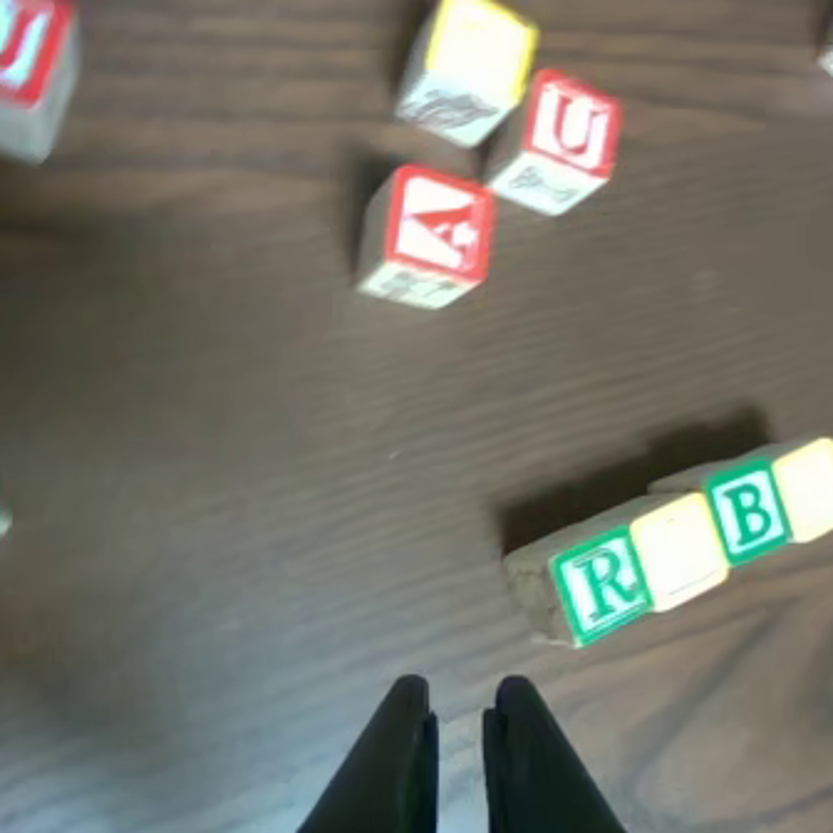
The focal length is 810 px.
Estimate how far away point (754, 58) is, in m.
0.33
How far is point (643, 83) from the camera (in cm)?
30.5
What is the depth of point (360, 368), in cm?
24.9
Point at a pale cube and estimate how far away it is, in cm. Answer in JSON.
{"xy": [551, 162], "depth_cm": 25.0}
